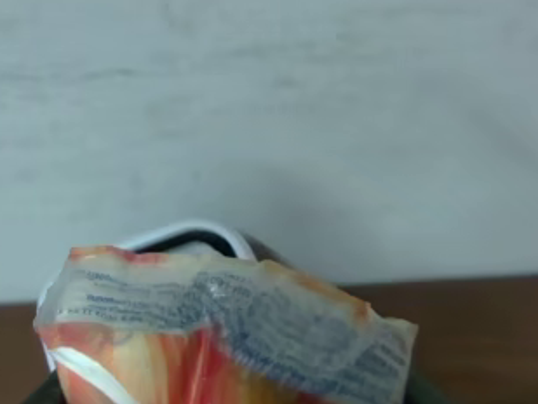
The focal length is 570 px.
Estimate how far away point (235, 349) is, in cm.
7.0
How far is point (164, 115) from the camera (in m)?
0.240
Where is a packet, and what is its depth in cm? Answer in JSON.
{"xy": [234, 368], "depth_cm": 6.9}
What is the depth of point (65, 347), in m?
0.074
